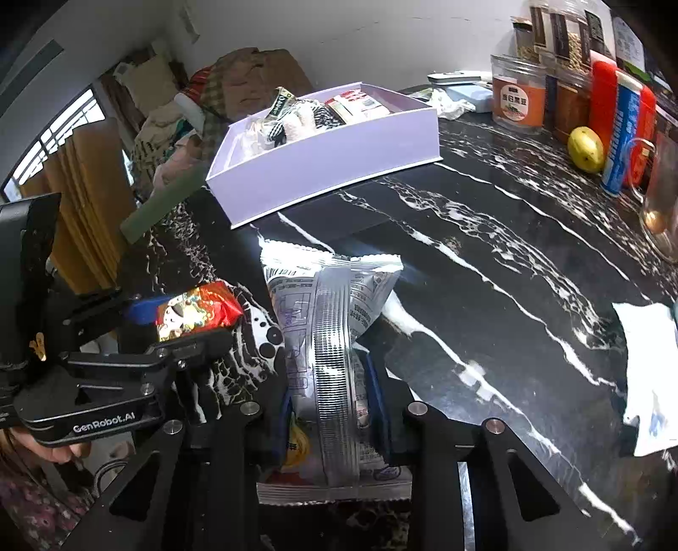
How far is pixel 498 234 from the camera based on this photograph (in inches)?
6.19

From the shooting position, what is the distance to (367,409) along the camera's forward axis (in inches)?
3.37

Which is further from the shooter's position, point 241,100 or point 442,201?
point 241,100

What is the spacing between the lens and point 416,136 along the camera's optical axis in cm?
20.5

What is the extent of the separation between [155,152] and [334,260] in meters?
2.14

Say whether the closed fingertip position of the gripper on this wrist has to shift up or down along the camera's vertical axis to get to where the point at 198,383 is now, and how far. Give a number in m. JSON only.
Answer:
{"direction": "down", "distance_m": 0.025}

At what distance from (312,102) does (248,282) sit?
0.25 metres

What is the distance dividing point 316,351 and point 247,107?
0.87 m

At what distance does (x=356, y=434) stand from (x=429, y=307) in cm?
8.6

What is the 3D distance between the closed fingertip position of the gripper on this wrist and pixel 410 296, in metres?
0.06

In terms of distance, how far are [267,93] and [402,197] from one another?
798 millimetres

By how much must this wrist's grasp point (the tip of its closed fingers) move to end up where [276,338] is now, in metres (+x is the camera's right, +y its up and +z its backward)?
(-0.036, 0.007, -0.025)

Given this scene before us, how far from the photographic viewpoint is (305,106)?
24.9cm

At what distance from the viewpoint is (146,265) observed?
0.26 m

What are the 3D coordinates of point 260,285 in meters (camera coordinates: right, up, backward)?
(-0.053, 0.003, -0.184)

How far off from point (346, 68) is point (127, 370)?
3.107ft

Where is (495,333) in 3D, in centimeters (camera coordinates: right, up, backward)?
(8.7, -2.4, -12.1)

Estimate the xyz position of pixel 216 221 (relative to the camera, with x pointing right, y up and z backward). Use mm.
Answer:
(-131, 76, -260)

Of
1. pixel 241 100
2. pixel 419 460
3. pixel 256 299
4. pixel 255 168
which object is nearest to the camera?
pixel 419 460

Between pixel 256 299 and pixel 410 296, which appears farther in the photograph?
pixel 256 299

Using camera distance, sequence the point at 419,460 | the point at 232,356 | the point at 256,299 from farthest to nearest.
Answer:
the point at 256,299, the point at 232,356, the point at 419,460

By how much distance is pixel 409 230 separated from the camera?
0.589 feet

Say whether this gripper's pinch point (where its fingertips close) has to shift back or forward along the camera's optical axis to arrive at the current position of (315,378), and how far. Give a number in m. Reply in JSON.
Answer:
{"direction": "back", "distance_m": 0.046}

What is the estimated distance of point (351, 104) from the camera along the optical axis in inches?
10.66

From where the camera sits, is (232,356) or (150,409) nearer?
(150,409)

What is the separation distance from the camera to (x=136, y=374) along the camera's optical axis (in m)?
0.10

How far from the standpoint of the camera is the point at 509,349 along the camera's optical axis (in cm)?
11.3
